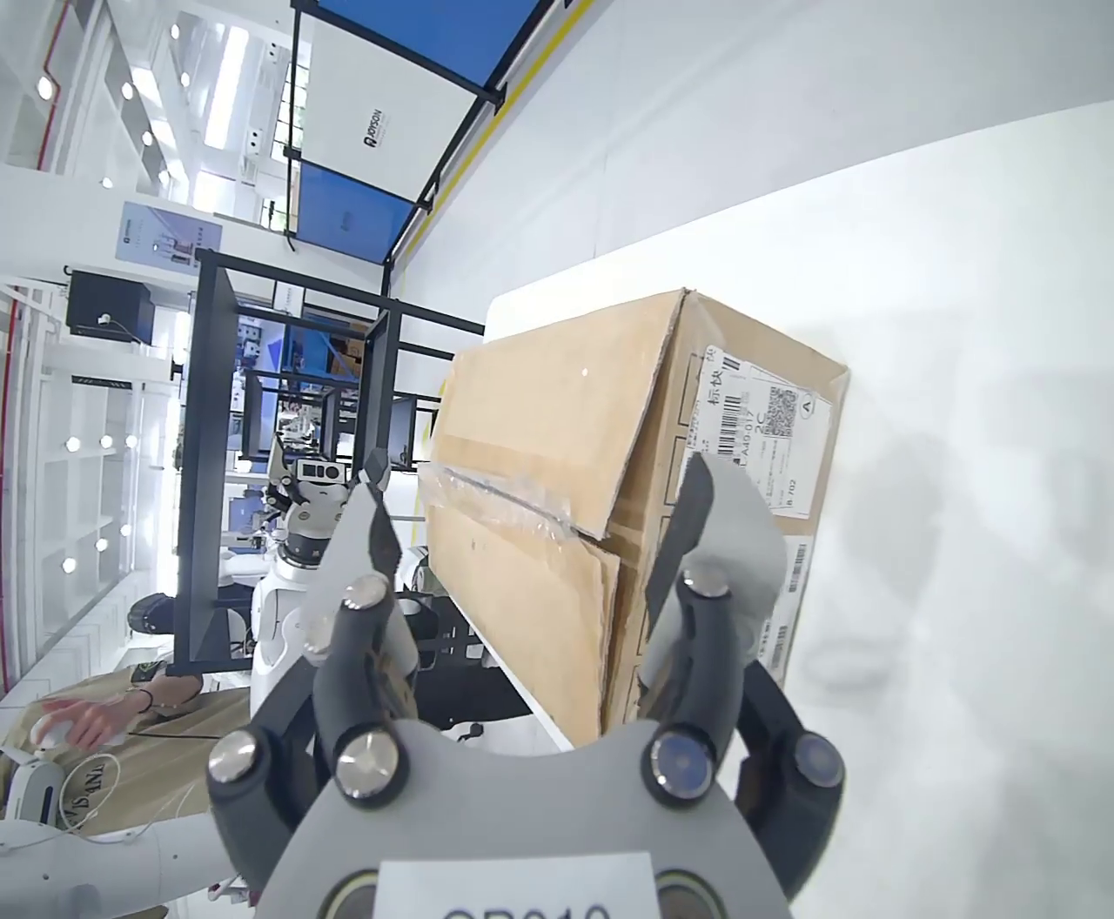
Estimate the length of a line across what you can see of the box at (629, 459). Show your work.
Real size ≈ 23.6 cm
Edges: (569, 738), (665, 293)
Size in pixels = √((665 - 569)² + (738 - 293)²) = 455 px
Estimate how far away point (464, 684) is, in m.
0.995
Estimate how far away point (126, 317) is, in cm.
258.8
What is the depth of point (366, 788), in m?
0.050
